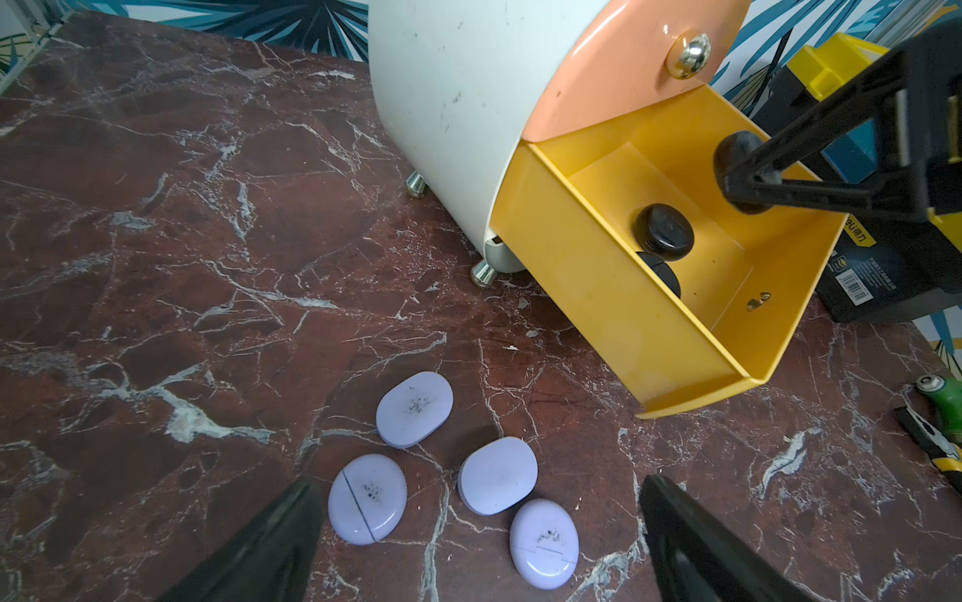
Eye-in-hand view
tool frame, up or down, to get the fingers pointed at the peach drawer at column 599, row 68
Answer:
Up.
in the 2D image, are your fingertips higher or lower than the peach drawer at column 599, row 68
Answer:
Lower.
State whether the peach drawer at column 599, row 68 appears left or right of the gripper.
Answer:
right
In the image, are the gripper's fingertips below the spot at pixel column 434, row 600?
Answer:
No.
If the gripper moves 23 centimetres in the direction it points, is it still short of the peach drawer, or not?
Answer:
No.
